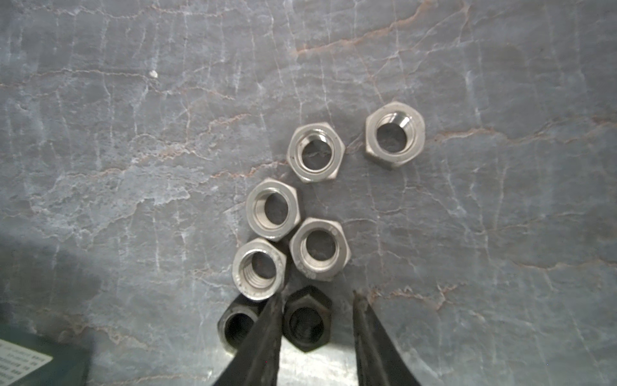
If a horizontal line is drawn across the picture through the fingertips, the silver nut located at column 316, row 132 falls above it.
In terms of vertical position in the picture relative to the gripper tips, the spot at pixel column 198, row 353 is further down.
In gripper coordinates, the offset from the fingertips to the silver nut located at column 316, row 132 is 0 cm to the right, 6 cm up and 3 cm forward.
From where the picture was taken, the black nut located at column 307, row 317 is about 10 cm away.
